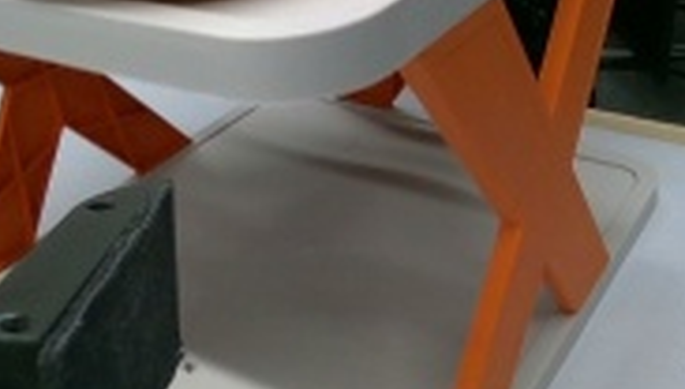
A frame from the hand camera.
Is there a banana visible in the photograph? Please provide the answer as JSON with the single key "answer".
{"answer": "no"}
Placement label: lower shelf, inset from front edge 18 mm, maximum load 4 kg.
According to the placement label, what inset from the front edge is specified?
The specified inset from the front edge is 18 mm.
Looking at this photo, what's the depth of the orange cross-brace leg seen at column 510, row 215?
22.6 centimetres
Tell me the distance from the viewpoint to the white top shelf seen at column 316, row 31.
13.6 centimetres
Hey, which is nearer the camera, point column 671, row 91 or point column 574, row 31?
Point column 574, row 31
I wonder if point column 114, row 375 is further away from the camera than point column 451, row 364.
No
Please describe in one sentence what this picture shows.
The picture shows a close view of a rack with pale shelves joined by orange crossed supports, with a dark, blocky object at the lower left.
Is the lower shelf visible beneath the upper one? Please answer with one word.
Yes
